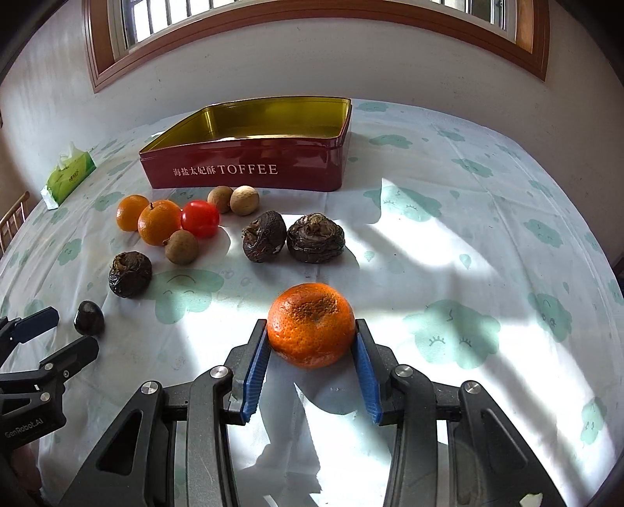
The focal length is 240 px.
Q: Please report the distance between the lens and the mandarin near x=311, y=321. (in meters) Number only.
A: 0.099
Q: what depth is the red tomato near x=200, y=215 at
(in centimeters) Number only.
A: 16.2
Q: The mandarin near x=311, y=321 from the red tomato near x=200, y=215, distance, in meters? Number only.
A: 0.120
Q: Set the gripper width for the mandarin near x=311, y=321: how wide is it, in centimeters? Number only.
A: 3.9
